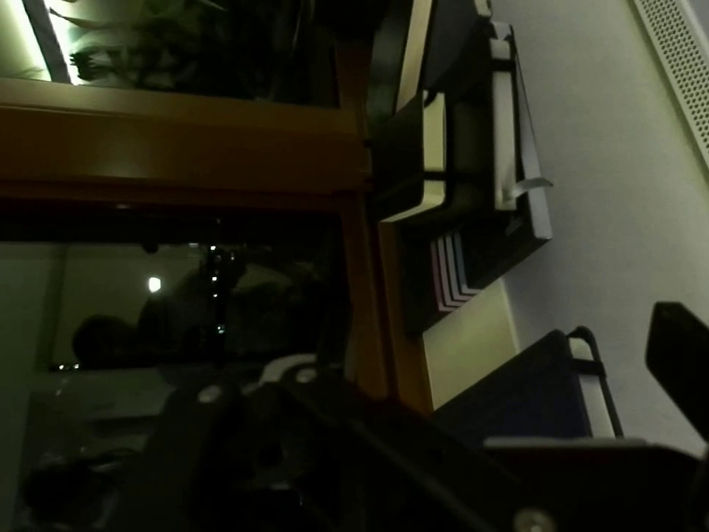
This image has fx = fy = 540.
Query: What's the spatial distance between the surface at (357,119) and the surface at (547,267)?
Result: About 8.7 inches.
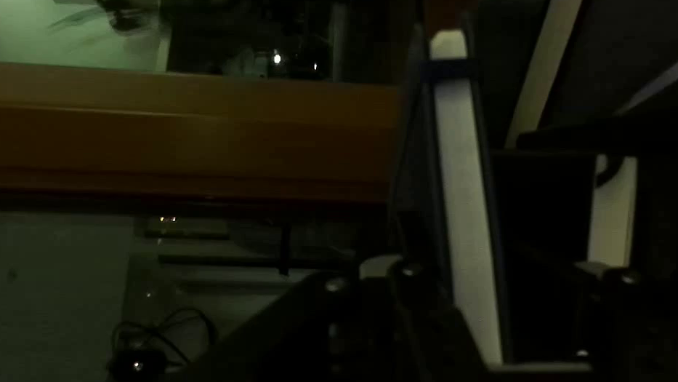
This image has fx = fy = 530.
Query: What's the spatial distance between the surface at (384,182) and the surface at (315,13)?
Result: About 7.3 inches.
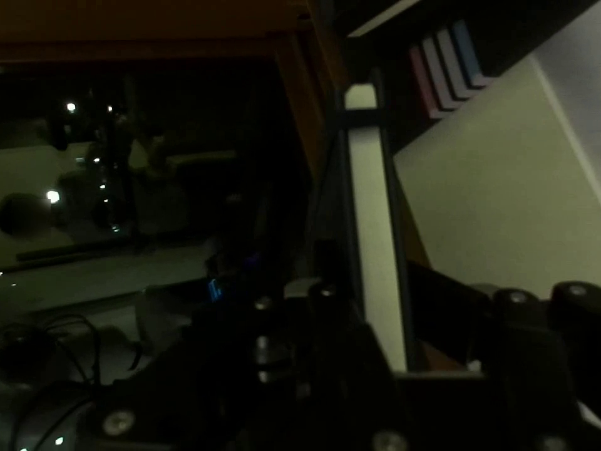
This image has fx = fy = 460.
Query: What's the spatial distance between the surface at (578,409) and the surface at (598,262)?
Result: About 7.1 inches.
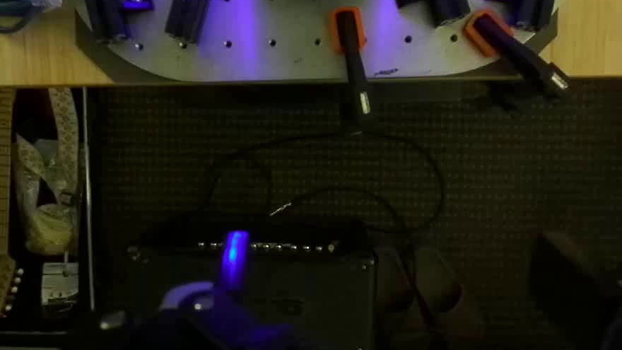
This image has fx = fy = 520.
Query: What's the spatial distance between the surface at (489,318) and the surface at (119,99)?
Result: About 44.5 inches.
